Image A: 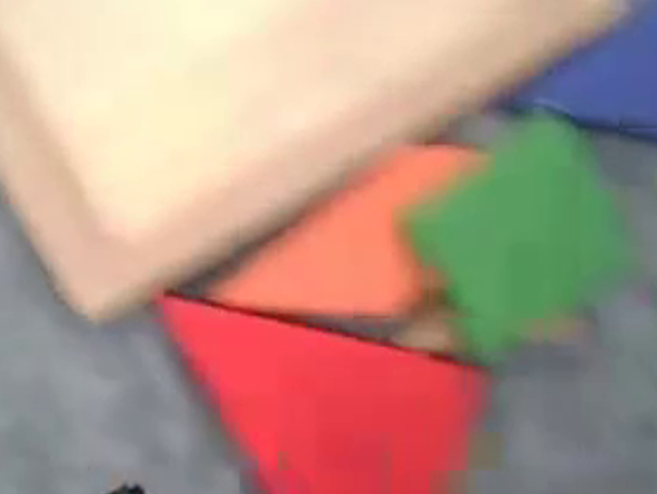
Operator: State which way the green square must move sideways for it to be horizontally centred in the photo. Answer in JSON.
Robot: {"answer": "left"}
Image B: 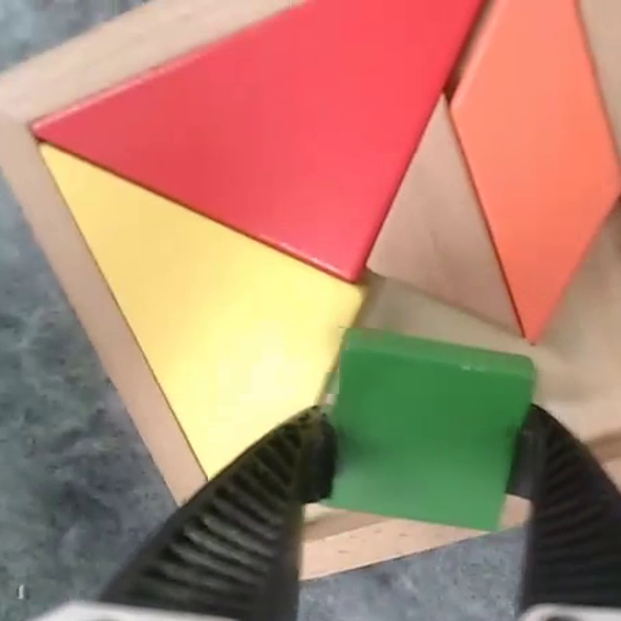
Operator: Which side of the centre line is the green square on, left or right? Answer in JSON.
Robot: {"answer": "right"}
